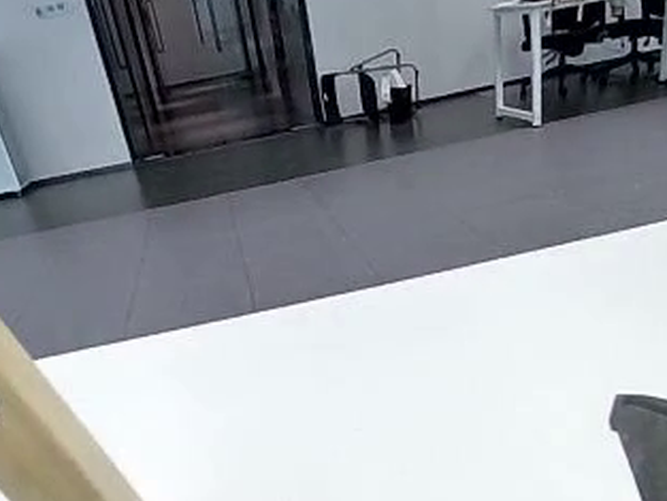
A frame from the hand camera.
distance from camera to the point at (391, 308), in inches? 16.3 inches from the camera.
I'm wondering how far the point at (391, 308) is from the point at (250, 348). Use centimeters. Around 9.5 centimeters.
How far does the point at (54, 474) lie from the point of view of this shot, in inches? 8.1 inches from the camera.
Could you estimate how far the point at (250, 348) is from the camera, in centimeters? The camera is 38.4 centimeters from the point at (250, 348).
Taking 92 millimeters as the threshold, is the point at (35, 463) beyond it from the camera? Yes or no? yes
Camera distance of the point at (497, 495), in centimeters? Roughly 23.5 centimeters.
